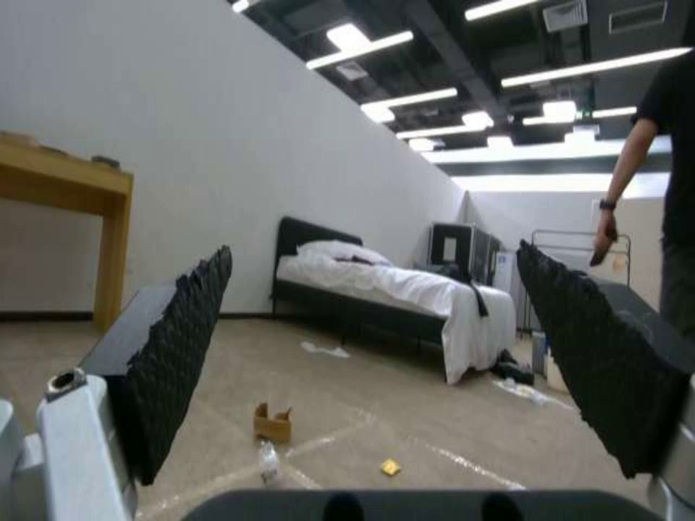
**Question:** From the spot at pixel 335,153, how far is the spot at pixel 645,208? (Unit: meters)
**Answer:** 4.38 m.

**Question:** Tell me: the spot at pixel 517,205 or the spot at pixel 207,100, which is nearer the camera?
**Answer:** The spot at pixel 207,100.

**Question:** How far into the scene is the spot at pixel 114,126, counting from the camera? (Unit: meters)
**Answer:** 2.48 m.

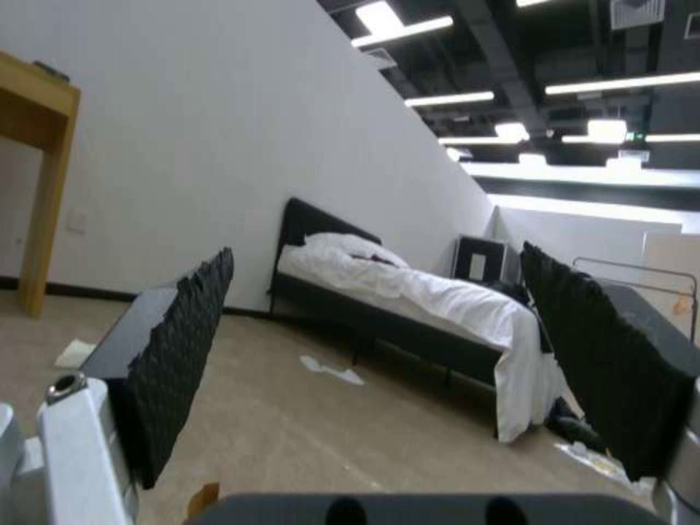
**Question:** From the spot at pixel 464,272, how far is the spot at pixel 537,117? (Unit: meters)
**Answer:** 3.01 m.

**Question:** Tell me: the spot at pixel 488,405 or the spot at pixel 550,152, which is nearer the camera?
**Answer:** The spot at pixel 488,405.

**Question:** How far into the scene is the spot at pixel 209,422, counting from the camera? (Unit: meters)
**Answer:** 1.12 m.

